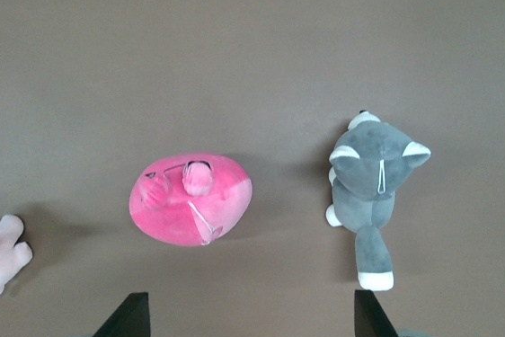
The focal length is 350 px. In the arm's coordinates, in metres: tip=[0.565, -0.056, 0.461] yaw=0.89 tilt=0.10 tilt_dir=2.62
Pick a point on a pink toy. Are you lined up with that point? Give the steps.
Pink toy: pixel (190, 198)
Where the gripper would land: (271, 198)
Gap right in the image: about -0.108 m
Gap up in the image: about 0.016 m
Image right, in the arm's axes = (cos(yaw), sin(yaw)) = (cos(0.89), sin(0.89)) = (0.629, 0.777)
Image up, in the arm's axes = (-sin(yaw), cos(yaw)) = (-0.777, 0.629)
Move = gap right * image right + gap up * image up = -0.108 * (0.629, 0.777) + 0.016 * (-0.777, 0.629) = (-0.080, -0.074) m
Goal = tip + move = (0.565, -0.056) + (-0.080, -0.074) = (0.485, -0.130) m
Length of the move = sqrt((-0.080)^2 + (-0.074)^2) = 0.109 m
Lined up (within 0.02 m)? 0.109 >= 0.02, so no
